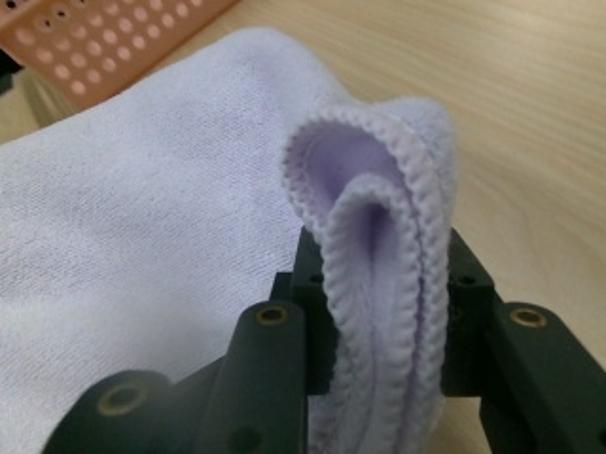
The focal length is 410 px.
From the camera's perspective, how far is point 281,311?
0.07 m

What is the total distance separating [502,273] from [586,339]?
34 mm

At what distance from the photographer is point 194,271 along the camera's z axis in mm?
160

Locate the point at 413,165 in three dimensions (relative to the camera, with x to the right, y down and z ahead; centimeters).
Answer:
(1.9, -1.0, 6.8)

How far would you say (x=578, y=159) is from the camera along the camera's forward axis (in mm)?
160

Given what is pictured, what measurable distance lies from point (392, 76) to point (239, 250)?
0.14 meters

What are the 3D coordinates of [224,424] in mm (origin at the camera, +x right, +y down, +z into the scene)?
(-9, 24, 50)

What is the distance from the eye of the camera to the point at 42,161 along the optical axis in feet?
0.59

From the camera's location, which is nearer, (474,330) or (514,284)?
(474,330)

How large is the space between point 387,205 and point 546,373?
0.04 m

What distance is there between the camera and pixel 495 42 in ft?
0.71

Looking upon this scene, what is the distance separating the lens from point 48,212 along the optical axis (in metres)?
0.17

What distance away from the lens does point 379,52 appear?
25.2 cm

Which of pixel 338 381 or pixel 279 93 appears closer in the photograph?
pixel 338 381

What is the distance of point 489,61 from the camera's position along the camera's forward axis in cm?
21.1

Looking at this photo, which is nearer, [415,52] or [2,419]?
[2,419]

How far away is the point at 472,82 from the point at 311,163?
0.16m

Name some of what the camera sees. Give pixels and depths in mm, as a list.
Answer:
- towel (129, 235): 167 mm
- basket (80, 38): 321 mm
